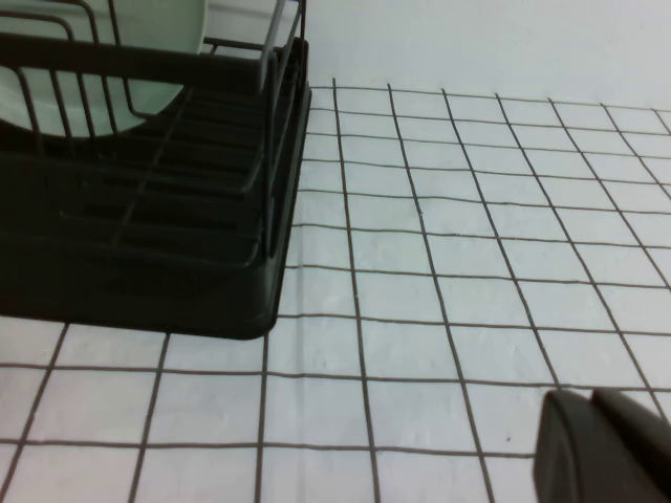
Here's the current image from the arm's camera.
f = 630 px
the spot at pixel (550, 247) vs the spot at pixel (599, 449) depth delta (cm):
35.5
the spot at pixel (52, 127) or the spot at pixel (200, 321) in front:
spot at pixel (200, 321)
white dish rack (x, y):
No white dish rack in view
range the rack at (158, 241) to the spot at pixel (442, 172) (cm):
24.9
